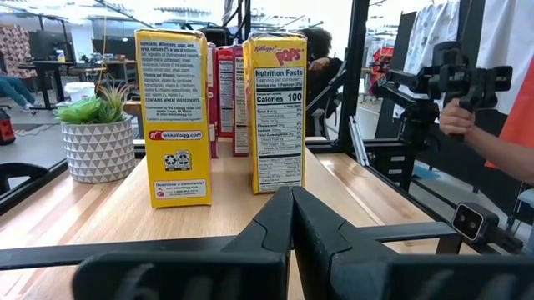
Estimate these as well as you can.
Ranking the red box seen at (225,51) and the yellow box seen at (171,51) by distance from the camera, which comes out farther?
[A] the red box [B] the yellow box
A
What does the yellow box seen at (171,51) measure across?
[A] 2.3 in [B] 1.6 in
B
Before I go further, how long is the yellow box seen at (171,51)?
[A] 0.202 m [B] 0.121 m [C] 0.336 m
B
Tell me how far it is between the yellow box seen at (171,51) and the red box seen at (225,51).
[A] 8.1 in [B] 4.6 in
A
